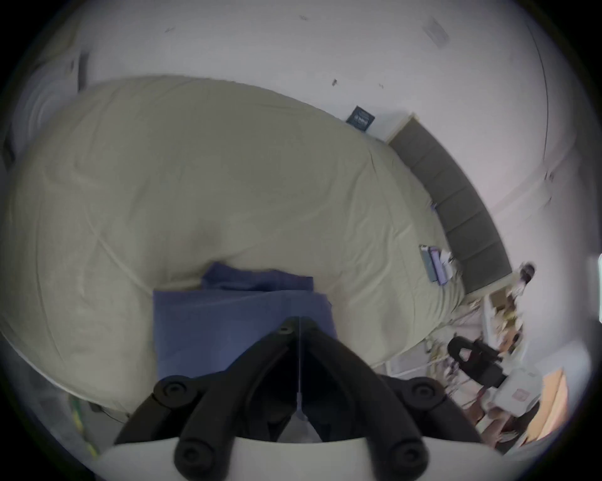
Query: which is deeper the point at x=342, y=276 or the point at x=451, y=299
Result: The point at x=451, y=299.
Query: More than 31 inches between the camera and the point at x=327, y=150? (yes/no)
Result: No.
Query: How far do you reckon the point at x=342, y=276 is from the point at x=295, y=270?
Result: 4.1 inches.
